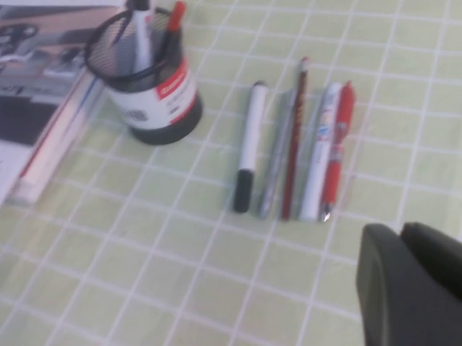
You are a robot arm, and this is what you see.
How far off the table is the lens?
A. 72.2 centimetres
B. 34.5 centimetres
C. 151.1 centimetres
B. 34.5 centimetres
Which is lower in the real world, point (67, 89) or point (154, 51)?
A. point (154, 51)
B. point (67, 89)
B. point (67, 89)
